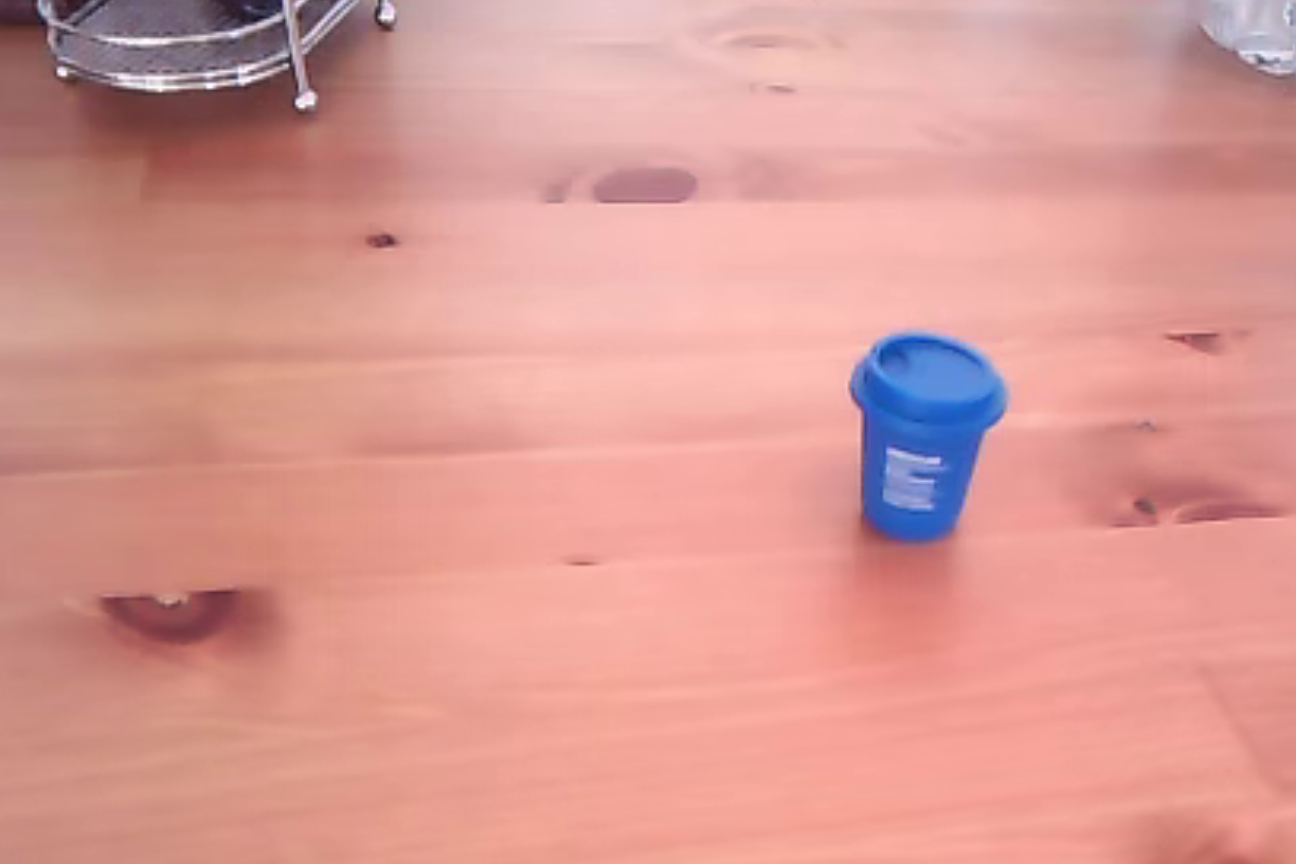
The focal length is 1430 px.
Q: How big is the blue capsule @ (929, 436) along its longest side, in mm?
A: Looks like 49 millimetres.
